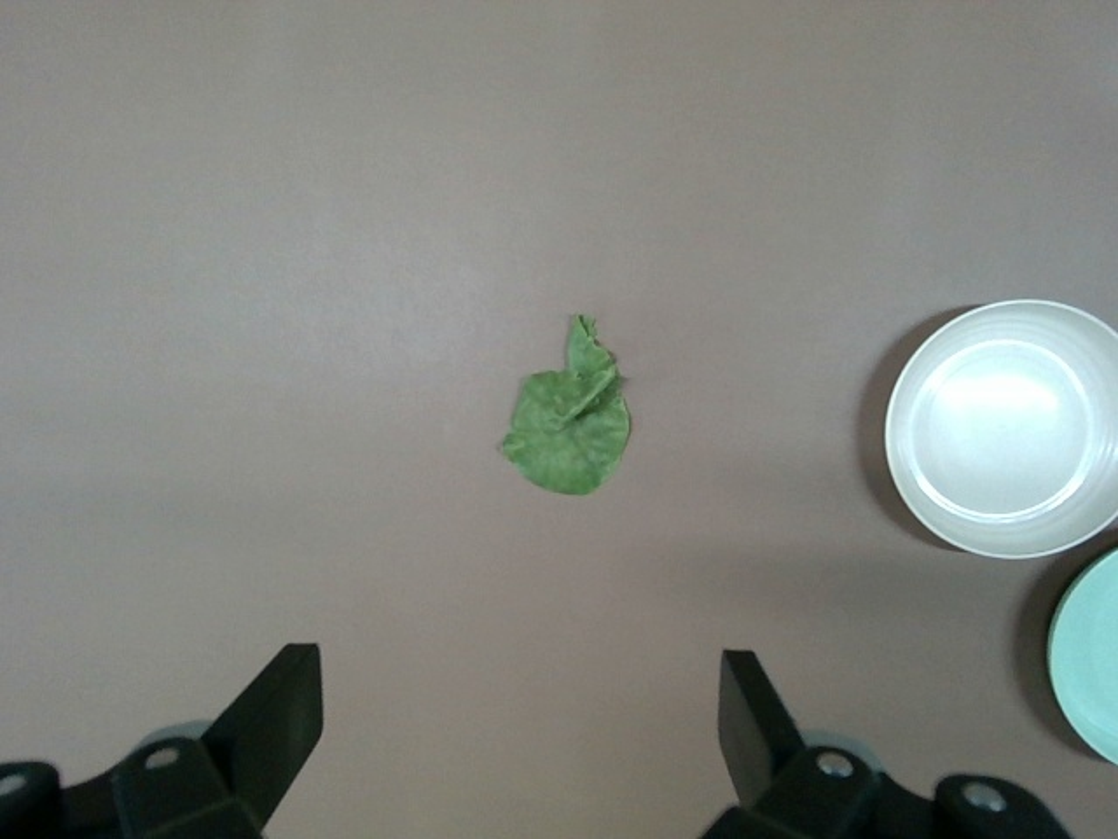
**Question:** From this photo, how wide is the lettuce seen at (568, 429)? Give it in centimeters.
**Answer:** 9.3 cm

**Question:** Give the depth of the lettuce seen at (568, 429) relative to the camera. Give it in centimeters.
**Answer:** 54.9 cm

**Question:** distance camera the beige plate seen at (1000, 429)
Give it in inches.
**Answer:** 20.5 in

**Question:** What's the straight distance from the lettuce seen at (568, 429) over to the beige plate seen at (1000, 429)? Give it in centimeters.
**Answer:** 33.6 cm

